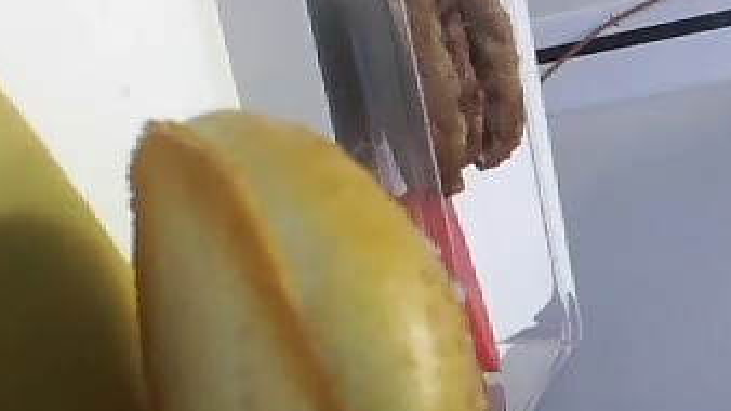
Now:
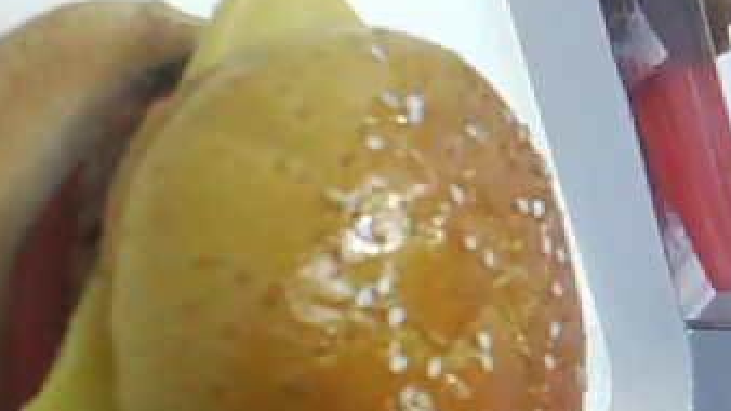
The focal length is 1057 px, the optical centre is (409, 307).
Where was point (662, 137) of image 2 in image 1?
hidden
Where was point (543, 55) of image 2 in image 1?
hidden
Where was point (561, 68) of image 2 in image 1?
hidden
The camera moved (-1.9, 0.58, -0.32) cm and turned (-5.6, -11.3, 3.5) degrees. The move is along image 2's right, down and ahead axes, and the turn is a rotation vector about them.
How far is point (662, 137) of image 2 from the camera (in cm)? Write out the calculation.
Match in image 1: hidden, so can't triangulate
Depth by eye ≈ 31.6 cm
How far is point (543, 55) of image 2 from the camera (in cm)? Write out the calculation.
Match in image 1: hidden, so can't triangulate
Depth by eye ≈ 30.7 cm
